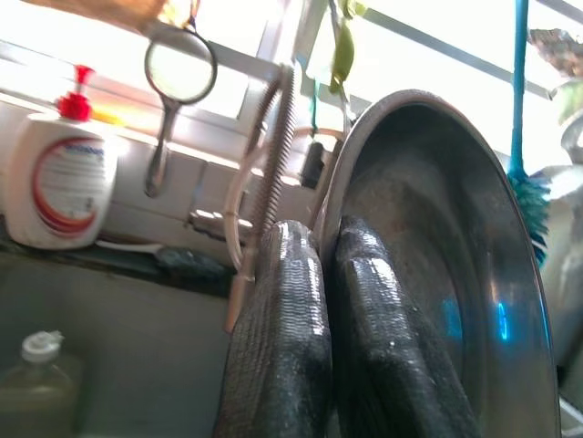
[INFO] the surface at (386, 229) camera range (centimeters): 17.3
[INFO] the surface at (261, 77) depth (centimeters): 43.0
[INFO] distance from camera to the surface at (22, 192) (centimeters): 35.0
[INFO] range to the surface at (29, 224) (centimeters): 35.7
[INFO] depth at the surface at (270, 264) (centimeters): 7.1
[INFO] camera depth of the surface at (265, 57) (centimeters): 43.9
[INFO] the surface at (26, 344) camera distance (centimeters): 32.6
